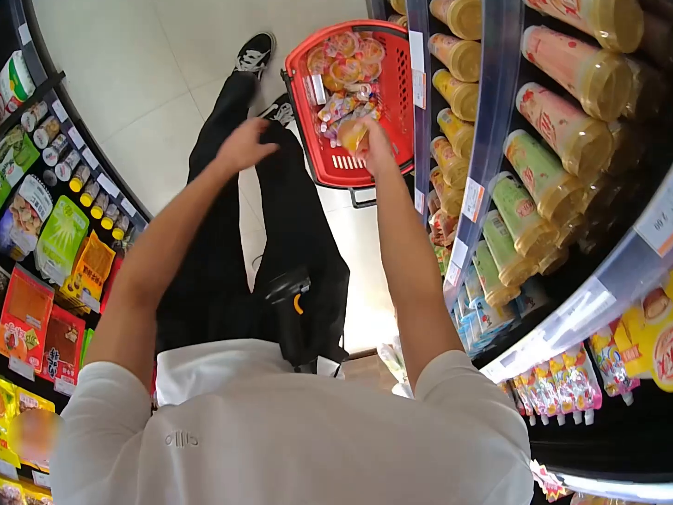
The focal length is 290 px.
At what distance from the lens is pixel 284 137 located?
2.602ft

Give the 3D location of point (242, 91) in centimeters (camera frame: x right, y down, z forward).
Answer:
(-25.9, -42.9, 64.8)

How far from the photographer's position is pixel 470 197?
1.529 feet

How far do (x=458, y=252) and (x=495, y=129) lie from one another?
334 millimetres

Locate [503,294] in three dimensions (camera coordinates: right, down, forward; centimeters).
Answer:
(33.3, 8.7, 49.5)

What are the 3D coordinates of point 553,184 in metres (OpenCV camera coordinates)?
(0.269, -0.083, 0.270)

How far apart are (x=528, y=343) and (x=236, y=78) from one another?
0.910 meters

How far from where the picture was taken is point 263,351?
41.4 centimetres

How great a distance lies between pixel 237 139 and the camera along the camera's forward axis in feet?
1.431

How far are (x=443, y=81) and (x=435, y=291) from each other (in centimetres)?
42.1

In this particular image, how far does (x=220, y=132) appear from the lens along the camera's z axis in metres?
0.589

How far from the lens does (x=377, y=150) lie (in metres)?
0.502

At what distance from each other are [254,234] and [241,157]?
0.517 m

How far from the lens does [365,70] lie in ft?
2.300

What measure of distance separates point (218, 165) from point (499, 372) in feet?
2.053

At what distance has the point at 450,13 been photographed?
301 mm

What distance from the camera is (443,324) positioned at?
0.334m
